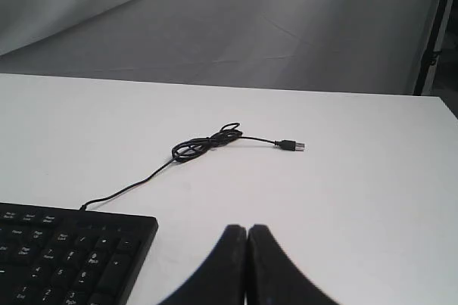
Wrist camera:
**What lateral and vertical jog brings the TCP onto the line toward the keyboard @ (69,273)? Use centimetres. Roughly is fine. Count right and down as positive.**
[-13, 11]

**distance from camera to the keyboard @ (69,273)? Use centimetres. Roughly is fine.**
29

